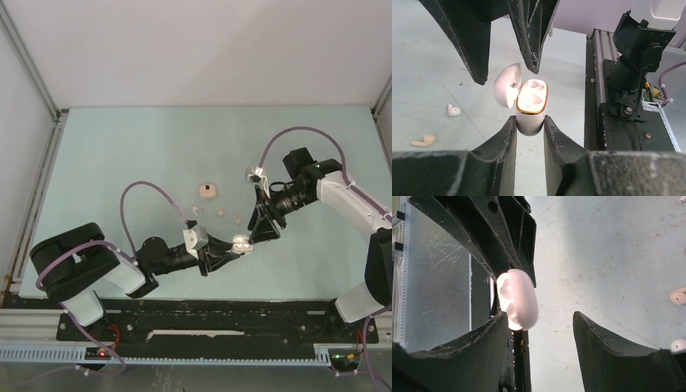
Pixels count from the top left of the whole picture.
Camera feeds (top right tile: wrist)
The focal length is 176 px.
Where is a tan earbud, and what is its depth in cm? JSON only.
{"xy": [426, 142], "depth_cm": 24.8}
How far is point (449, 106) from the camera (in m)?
0.302
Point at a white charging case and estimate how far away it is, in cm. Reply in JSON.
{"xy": [531, 118], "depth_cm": 12.3}
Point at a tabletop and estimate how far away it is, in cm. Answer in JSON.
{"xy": [409, 61], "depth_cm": 38.3}
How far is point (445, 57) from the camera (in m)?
0.411
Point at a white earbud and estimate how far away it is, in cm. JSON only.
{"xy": [454, 110], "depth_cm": 29.7}
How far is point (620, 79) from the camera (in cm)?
35.8
